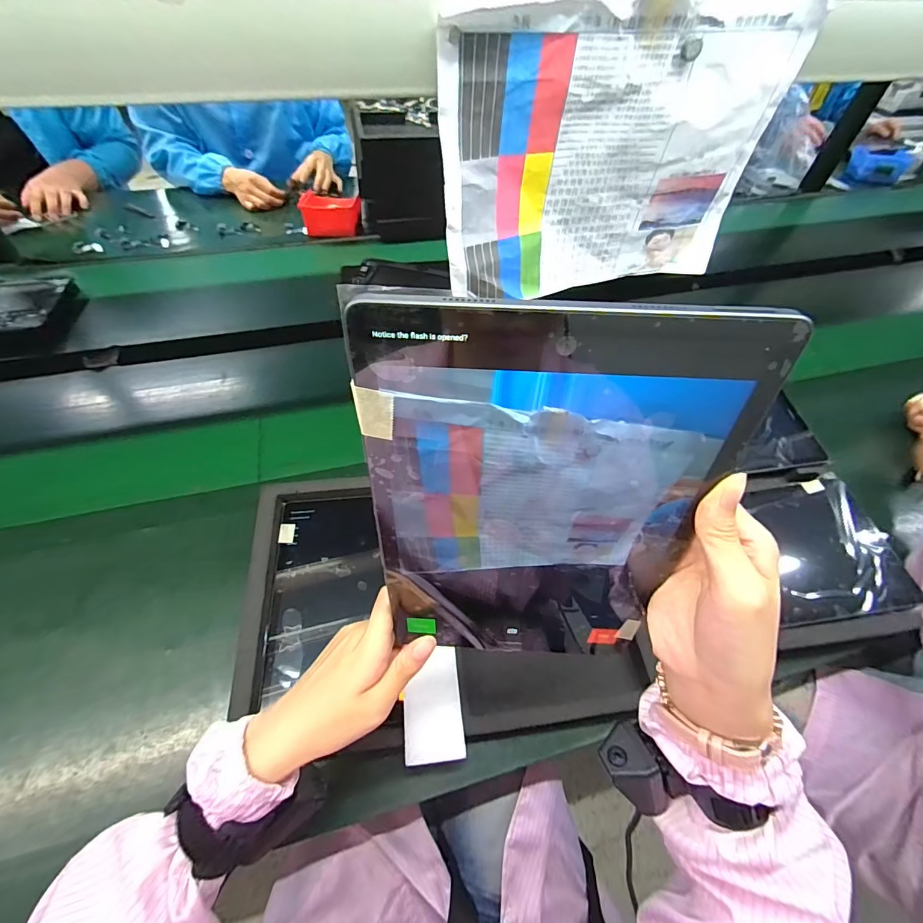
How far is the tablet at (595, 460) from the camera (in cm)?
22.8
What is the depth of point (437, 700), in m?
0.39
